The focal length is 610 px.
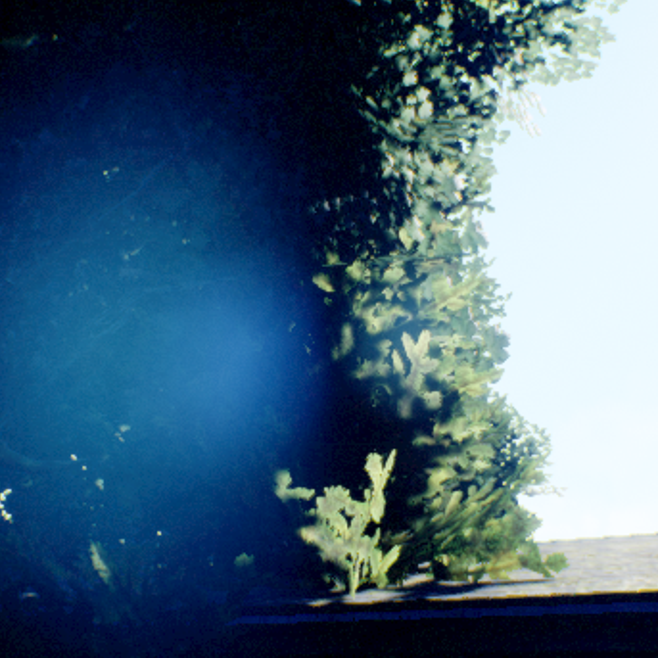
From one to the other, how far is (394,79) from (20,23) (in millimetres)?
4614

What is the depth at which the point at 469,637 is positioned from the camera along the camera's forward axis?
5.49 m

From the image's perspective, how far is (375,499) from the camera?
16.3 ft

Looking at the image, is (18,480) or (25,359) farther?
(18,480)

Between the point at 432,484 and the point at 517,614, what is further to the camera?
the point at 432,484

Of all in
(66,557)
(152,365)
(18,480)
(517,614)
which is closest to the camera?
(517,614)

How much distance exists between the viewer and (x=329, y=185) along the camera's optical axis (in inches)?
322

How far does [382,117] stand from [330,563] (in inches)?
220

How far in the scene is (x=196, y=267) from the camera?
8034 mm

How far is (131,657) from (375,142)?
606 centimetres

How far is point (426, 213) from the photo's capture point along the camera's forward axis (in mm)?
8081

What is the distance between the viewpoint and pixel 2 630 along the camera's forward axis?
5578 mm

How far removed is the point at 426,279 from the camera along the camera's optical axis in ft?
28.4

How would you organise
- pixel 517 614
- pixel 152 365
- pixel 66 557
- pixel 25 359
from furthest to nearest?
pixel 66 557
pixel 152 365
pixel 25 359
pixel 517 614

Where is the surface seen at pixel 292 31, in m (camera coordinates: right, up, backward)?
(-0.44, 3.54, -7.42)

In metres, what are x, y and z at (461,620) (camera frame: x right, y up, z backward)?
(1.00, -2.20, -4.56)

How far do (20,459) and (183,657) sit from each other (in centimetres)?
308

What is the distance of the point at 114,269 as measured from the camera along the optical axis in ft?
35.7

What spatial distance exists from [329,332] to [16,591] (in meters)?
4.07

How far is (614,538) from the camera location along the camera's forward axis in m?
9.81

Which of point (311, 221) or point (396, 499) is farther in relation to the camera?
point (311, 221)

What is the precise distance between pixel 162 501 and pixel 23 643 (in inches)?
86.9

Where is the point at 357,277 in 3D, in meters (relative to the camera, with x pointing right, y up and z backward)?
(0.32, 0.57, -6.87)
